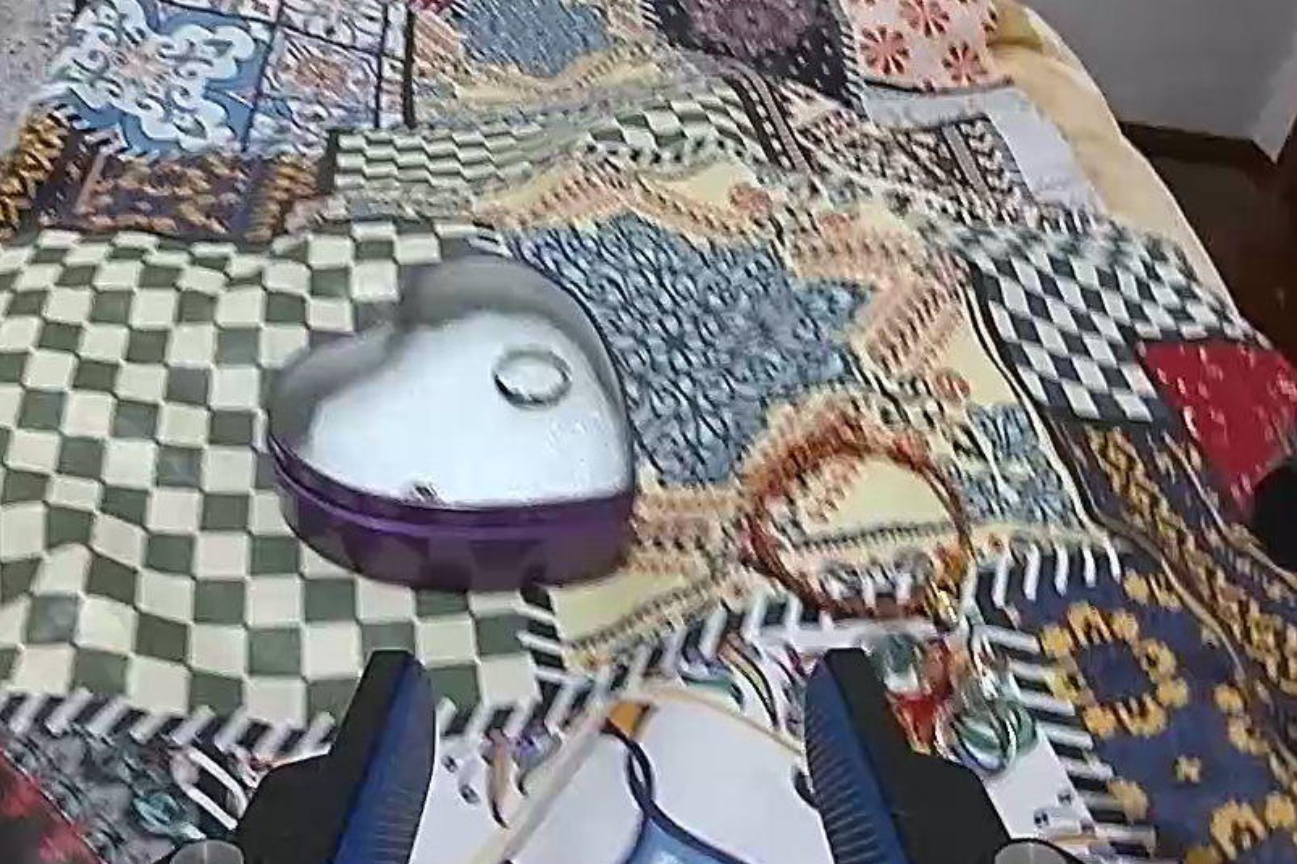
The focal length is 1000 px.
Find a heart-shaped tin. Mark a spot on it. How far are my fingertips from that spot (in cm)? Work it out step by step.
Where the fingertips would meet: pixel (621, 687), depth ~ 13.1 cm
Heart-shaped tin: pixel (457, 427), depth ~ 26.7 cm
Forward = object depth - fingertip depth = 26.7 - 13.1 = 13.6 cm
Right of the fingertips ~ -4.5 cm
Down from the fingertips ~ -3.5 cm
Straight-line distance = sqrt(forward**2 + right**2 + down**2) = sqrt(13.6**2 + (-4.5)**2 + (-3.5)**2) = 14.7 cm
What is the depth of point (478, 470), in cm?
25.6
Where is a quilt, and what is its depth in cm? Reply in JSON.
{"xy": [1152, 693], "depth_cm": 21.9}
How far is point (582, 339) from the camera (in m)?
0.289
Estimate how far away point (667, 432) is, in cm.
30.8
